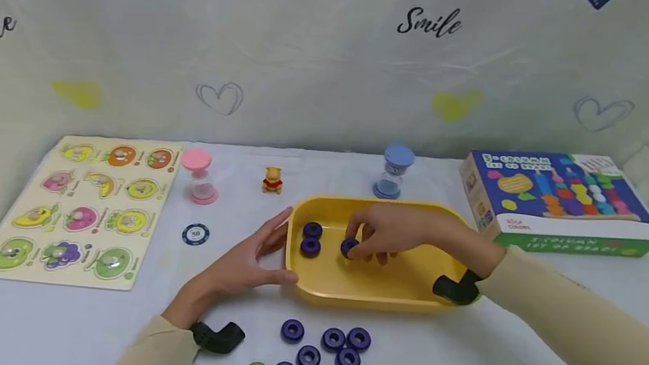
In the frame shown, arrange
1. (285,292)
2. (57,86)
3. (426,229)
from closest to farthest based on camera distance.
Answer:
(426,229) → (285,292) → (57,86)

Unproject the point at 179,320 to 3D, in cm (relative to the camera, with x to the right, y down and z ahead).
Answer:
(-16.3, 17.2, 44.5)

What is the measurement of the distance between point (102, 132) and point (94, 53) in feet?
0.586

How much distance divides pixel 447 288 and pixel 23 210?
0.613 m

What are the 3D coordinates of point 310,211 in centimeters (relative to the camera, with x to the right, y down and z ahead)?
(-2.1, 4.6, 57.6)

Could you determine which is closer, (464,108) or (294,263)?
(294,263)

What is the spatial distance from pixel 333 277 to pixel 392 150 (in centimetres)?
22.0

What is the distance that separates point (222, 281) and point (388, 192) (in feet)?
1.026

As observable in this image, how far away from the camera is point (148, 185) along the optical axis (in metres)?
0.629

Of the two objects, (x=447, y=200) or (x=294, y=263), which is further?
(x=447, y=200)

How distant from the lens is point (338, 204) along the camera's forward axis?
0.589 meters

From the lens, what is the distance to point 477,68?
626mm

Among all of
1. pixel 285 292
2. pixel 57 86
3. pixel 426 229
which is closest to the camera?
pixel 426 229

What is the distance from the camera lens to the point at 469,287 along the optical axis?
445mm

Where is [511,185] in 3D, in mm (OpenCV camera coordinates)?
(276, 3, 634)

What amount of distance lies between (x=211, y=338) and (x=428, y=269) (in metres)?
0.305

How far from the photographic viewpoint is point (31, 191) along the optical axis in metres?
0.600

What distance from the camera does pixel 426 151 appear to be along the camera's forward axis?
0.746 meters

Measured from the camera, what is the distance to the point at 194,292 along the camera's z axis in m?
0.463

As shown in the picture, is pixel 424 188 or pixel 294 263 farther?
pixel 424 188

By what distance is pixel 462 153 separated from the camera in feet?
2.489

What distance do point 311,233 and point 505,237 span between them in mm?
269

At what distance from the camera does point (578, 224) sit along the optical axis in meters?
0.597
